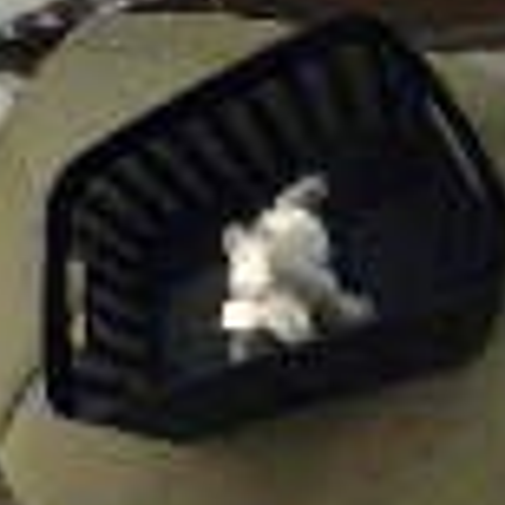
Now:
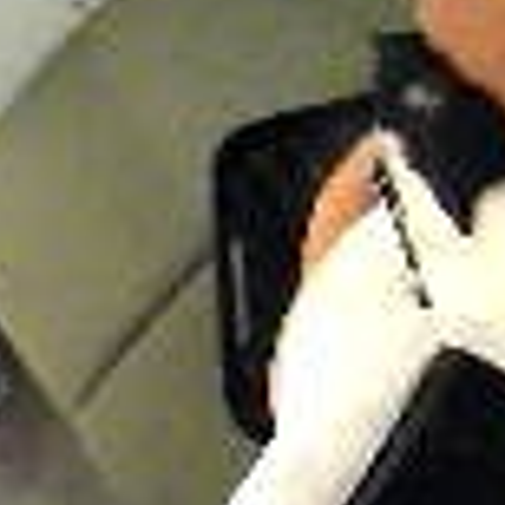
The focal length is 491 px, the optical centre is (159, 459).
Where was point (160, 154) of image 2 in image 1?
hidden
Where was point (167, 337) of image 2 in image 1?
hidden
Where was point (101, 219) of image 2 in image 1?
[13, 280]
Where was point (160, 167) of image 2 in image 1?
hidden
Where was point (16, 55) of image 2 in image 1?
out of view
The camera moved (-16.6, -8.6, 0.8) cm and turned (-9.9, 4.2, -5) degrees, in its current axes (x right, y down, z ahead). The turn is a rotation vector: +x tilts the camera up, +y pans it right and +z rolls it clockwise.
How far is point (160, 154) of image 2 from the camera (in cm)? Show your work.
Same point in image 1: hidden, so can't triangulate
Estimated depth ~ 59.6 cm
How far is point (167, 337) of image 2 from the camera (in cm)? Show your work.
Same point in image 1: hidden, so can't triangulate
Estimated depth ~ 57.7 cm
